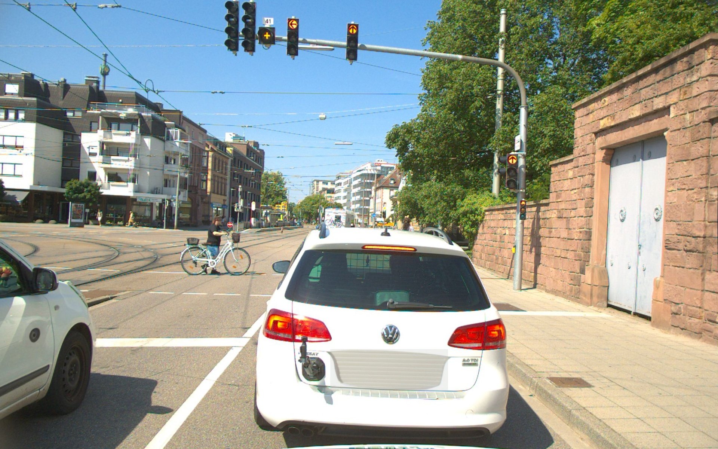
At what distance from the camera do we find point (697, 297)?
8129mm

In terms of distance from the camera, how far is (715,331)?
7.77 m

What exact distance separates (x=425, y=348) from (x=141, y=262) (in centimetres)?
1826

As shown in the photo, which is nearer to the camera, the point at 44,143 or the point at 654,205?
the point at 654,205

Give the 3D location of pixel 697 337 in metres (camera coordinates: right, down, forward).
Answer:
(4.43, 1.48, 8.03)

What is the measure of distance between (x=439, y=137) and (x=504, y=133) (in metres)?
3.26

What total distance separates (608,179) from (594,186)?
33 cm

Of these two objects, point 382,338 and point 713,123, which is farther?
point 713,123

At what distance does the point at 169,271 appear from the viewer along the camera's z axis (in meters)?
16.9

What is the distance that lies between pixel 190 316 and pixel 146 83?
490 inches

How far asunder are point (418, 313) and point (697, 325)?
6.15 metres

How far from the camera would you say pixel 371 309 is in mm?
3585

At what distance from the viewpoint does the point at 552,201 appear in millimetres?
14254

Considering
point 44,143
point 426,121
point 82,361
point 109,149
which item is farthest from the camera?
point 109,149

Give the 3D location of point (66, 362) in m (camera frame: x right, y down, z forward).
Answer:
(-2.23, 1.00, 4.51)

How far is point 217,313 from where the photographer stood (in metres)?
9.58

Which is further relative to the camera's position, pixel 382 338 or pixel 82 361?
pixel 82 361

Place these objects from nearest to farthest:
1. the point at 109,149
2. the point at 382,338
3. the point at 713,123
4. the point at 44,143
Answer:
the point at 382,338
the point at 713,123
the point at 44,143
the point at 109,149

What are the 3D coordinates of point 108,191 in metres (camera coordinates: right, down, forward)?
(-28.87, -3.11, 67.99)

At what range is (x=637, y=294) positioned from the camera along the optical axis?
34.0 feet

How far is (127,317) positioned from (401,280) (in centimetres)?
640

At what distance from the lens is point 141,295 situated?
11756mm

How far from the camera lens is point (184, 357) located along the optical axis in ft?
21.6
